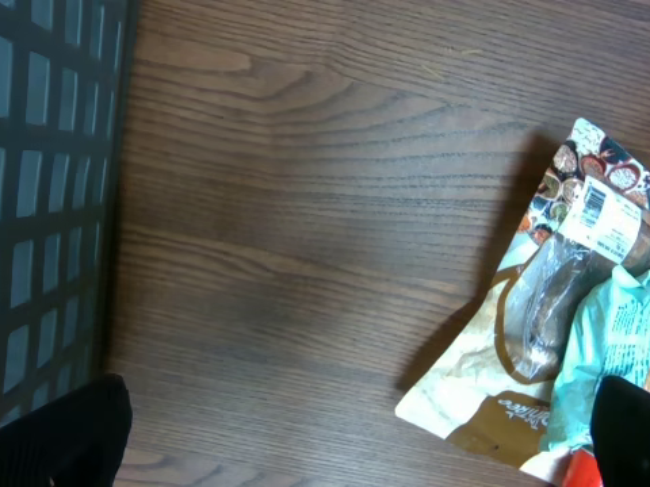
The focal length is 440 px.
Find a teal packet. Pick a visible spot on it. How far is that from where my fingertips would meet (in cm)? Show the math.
Where the fingertips would meet: pixel (351, 400), depth ≈ 9.5 cm
Teal packet: pixel (619, 311), depth ≈ 26.2 cm
Ahead = object depth - fingertip depth = 26.2 - 9.5 = 16.7 cm
Right of the fingertips ≈ 15.9 cm
Down from the fingertips ≈ 0.6 cm
Total distance = √(ahead² + right² + down²) = √(16.7² + 15.9² + 0.6²) = 23.1 cm
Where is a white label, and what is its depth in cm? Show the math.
Location: (601, 222)
Edges: (589, 248), (618, 196)
Apparent size = √((618 - 589)² + (248 - 196)²) = 60 px
Physical size ≈ 3.7 cm
Distance = focal length × physical size / apparent size = 440 × 3.7 / 60 = 27.1 cm
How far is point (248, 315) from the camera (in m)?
0.31
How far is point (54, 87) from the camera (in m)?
0.20
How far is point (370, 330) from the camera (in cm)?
31.2
